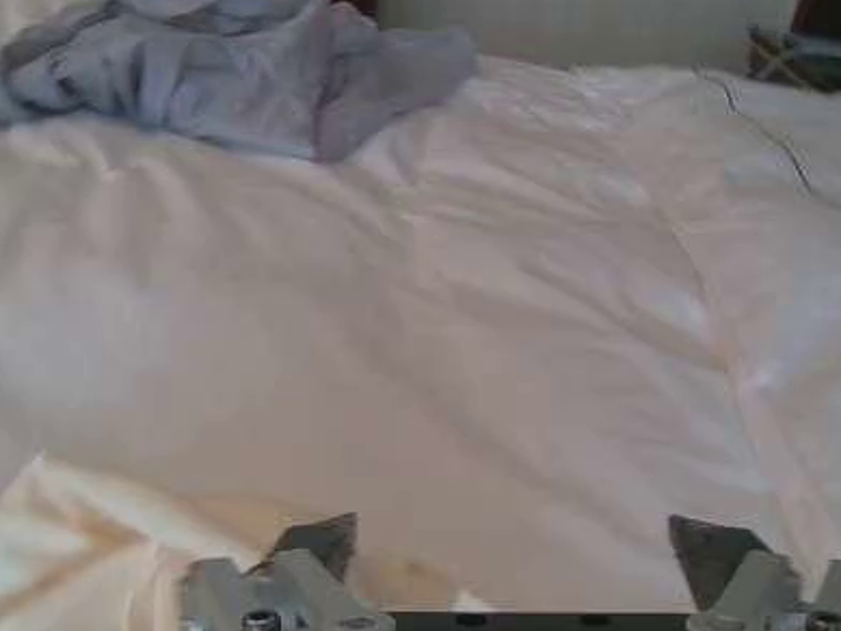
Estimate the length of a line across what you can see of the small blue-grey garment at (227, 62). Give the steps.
Actual size ≈ 56.9 cm
Endpoints: (13, 40), (456, 87)
Size in pixels = sqrt((456 - 13)^2 + (87 - 40)^2) = 445 px
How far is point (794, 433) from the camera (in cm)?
55.1
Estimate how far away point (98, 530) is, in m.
0.357
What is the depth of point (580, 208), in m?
0.874
